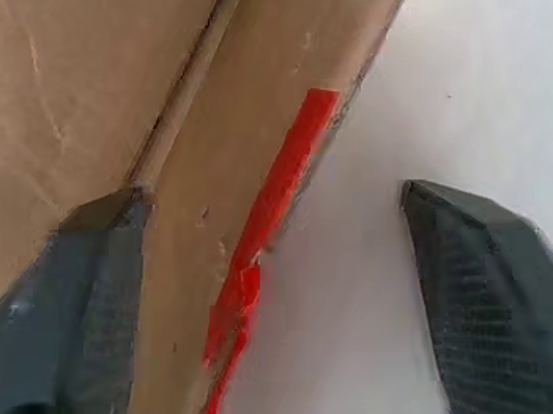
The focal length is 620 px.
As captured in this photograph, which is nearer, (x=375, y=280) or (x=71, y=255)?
(x=71, y=255)

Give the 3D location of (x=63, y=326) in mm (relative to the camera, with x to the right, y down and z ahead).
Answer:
(-22, 12, 64)

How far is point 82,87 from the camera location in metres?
0.102

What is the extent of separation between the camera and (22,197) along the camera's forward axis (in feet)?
0.330

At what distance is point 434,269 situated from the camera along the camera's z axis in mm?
92

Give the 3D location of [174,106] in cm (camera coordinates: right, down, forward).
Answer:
(-2.0, -2.0, 12.0)

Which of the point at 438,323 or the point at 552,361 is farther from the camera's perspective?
the point at 438,323

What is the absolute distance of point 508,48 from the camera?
0.106m

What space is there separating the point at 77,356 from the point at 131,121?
2.43 inches

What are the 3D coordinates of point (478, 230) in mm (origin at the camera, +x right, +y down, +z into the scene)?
(25, 3, 79)

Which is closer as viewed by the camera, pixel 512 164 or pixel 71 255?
pixel 71 255

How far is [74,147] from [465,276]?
67 millimetres

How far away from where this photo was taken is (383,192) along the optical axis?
110 mm

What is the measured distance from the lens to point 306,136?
85 mm

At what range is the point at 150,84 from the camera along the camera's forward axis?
0.375 feet

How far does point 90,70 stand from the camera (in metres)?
0.101

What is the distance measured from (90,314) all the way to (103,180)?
0.052 metres

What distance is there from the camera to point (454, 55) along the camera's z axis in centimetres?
11.0

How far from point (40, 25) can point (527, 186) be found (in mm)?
80

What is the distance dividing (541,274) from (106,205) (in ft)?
0.190
